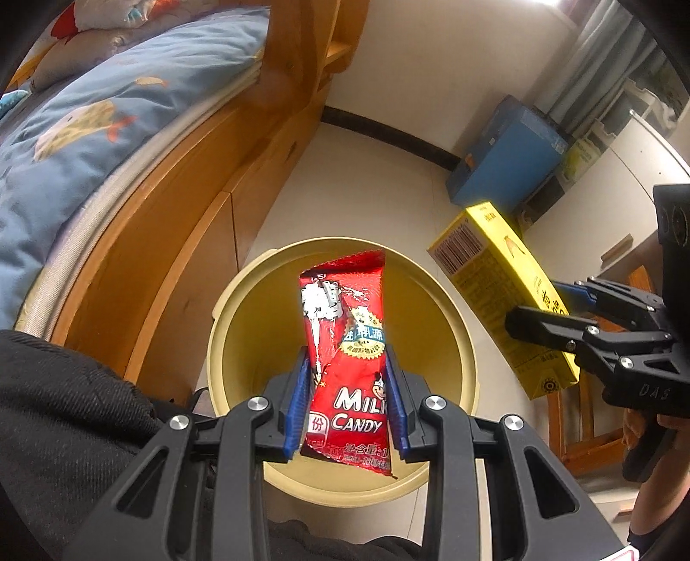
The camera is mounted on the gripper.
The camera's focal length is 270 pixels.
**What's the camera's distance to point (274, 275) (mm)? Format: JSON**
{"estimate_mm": 280}

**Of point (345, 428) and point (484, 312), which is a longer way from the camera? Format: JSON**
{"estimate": "point (484, 312)"}

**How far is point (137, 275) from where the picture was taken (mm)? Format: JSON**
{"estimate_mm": 199}

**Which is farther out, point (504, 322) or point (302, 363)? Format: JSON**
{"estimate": "point (504, 322)"}

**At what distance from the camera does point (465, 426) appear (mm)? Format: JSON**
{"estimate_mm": 65}

